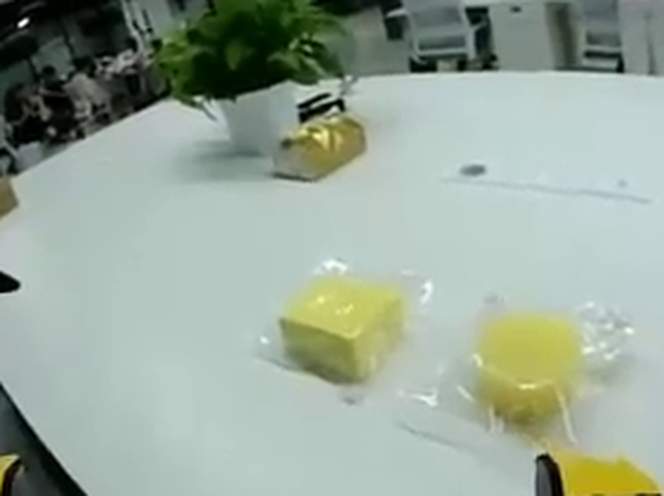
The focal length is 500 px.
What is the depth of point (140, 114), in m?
2.033
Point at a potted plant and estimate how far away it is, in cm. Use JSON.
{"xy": [237, 60], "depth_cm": 82.5}
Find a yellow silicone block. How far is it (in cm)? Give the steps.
Position in the image: (341, 327)
Endpoints: (283, 315), (398, 341)
Apparent span = sqrt((398 - 283)**2 + (341 - 315)**2) = 118 px
Real span ~ 10.1 cm
Depth = focal length * real span / apparent span = 500 * 10.1 / 118 = 42.8 cm
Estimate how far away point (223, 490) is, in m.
0.327
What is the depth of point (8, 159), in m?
4.776
